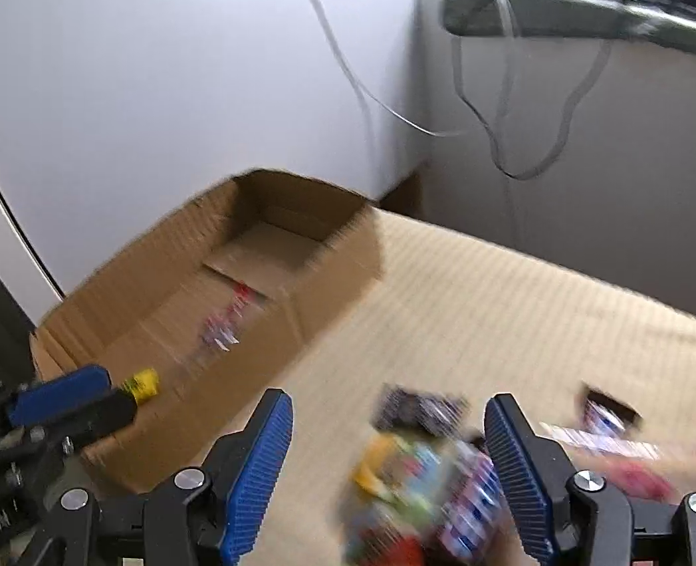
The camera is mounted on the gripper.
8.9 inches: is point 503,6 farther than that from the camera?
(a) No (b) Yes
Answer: (b)
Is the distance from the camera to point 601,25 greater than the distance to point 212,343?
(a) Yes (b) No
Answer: (a)
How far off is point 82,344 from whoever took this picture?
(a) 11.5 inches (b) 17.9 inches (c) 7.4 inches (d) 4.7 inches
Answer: (a)
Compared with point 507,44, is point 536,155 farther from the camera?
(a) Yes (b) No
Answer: (a)
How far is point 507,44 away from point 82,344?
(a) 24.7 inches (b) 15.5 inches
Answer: (a)
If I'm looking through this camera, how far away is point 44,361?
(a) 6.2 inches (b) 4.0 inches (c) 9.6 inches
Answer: (c)
